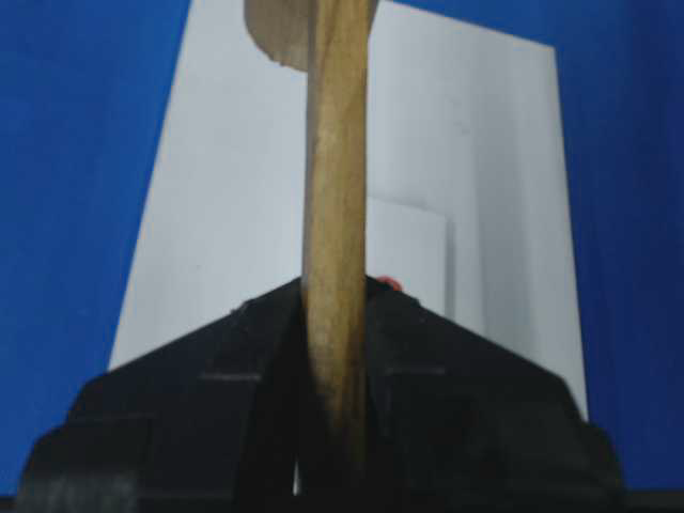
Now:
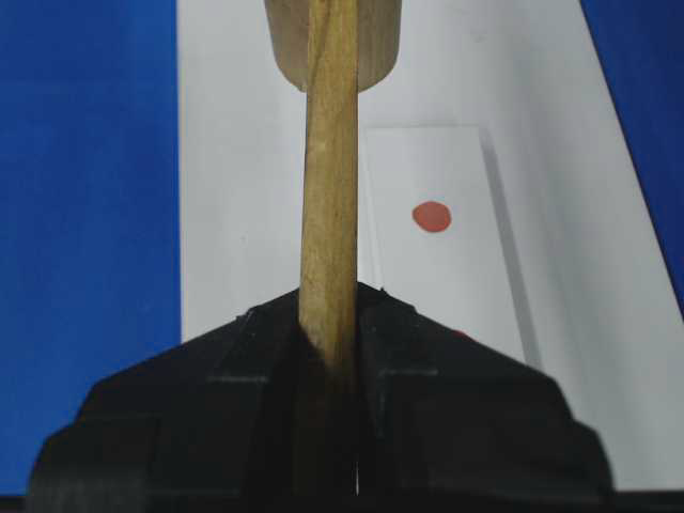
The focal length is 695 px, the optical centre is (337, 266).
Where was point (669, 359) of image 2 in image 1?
hidden
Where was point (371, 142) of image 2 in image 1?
hidden
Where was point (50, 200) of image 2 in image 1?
out of view
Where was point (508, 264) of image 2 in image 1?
hidden
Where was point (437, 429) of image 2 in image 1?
on the gripper
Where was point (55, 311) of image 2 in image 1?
out of view
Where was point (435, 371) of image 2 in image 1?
on the gripper
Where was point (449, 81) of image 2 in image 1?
[425, 163]
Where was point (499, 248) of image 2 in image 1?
hidden
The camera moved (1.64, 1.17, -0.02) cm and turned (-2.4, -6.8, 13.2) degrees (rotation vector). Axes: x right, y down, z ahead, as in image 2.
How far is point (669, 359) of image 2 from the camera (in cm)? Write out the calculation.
Match in image 1: hidden, so can't triangulate
Depth ~ 31.0 cm
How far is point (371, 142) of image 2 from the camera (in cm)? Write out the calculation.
Match in image 1: hidden, so can't triangulate
Depth ~ 32.8 cm
